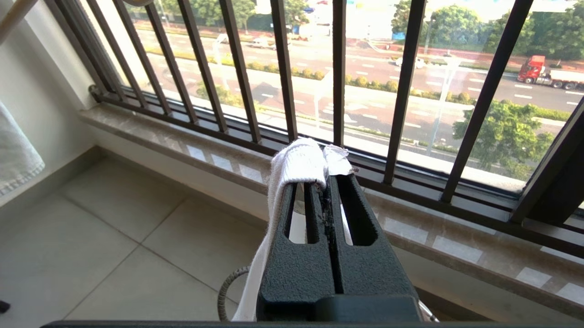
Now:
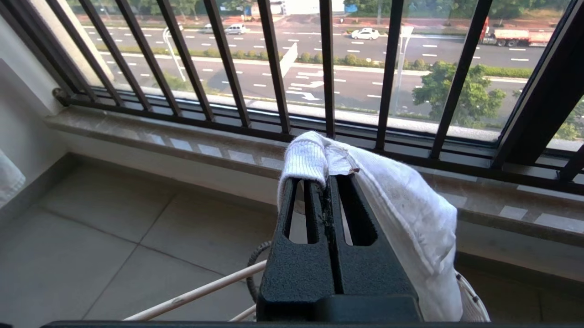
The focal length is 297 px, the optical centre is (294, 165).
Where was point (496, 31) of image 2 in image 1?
[552, 71]
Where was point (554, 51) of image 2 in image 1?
out of view
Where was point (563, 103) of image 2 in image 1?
out of view
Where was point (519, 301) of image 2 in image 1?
out of view
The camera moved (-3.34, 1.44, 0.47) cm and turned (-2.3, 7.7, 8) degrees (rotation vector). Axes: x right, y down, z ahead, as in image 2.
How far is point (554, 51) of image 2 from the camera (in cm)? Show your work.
In image 1: out of view, so can't triangulate
Estimated depth ≈ 51.4 cm
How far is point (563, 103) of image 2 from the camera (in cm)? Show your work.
In image 1: out of view, so can't triangulate
Estimated depth ≈ 58.1 cm
